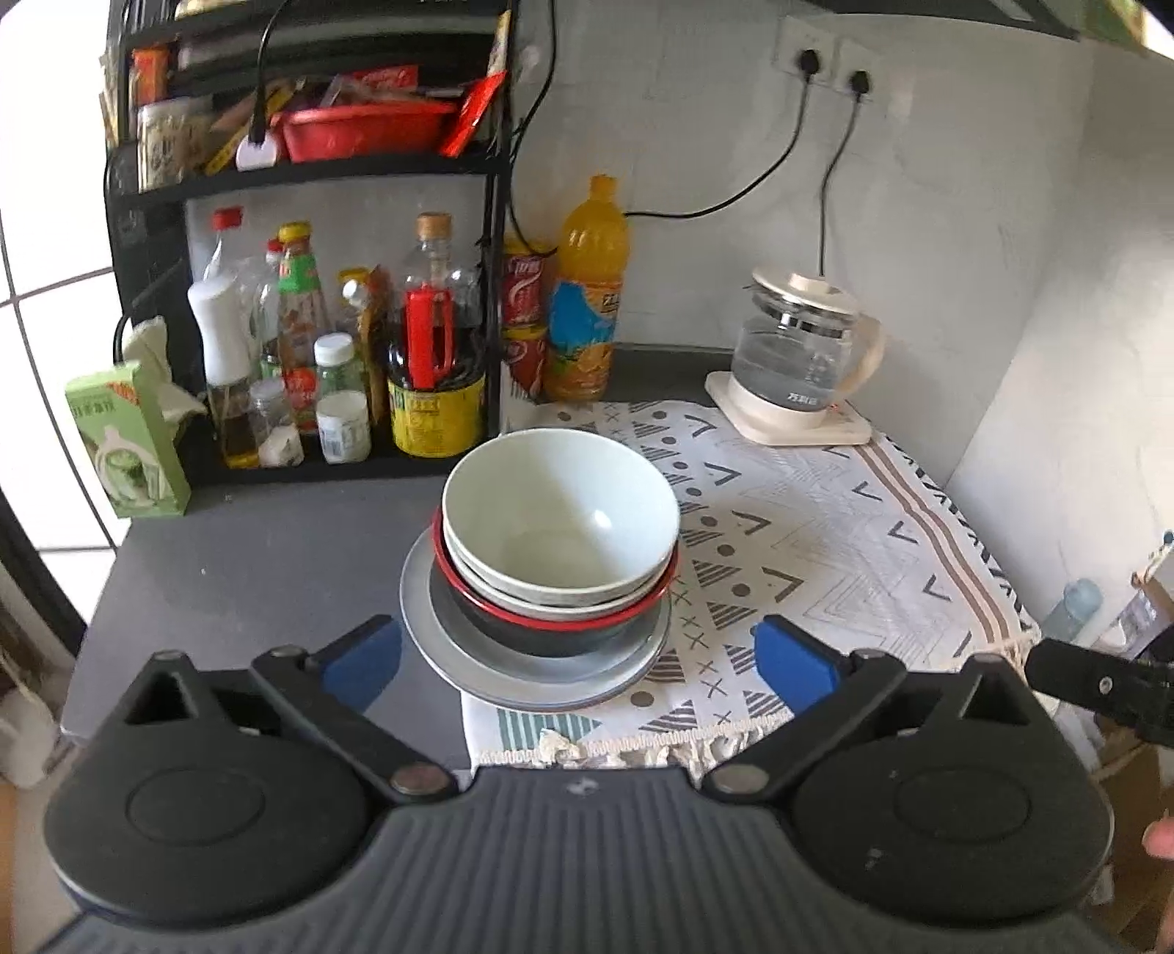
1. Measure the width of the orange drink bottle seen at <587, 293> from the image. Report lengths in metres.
0.077 metres
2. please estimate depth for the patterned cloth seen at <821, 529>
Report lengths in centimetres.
55.7 centimetres
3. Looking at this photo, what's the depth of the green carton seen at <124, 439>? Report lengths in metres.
0.384 metres
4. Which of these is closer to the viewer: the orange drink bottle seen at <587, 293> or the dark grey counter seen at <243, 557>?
The dark grey counter
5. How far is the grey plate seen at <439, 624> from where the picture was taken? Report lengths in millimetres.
360 millimetres
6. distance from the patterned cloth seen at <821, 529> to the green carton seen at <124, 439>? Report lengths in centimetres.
72.3 centimetres
